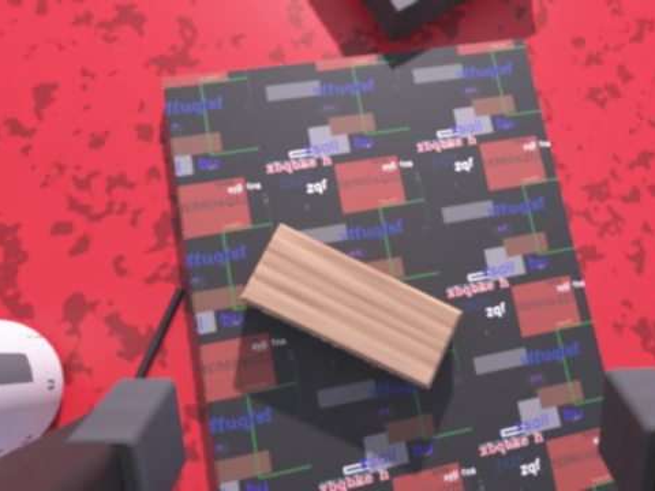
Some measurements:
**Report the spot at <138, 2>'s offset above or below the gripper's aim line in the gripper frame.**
It's 90 mm up.

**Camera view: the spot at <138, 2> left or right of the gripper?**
The answer is left.

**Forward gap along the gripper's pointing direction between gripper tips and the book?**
Around 151 mm forward.

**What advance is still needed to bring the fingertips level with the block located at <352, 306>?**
About 111 mm.

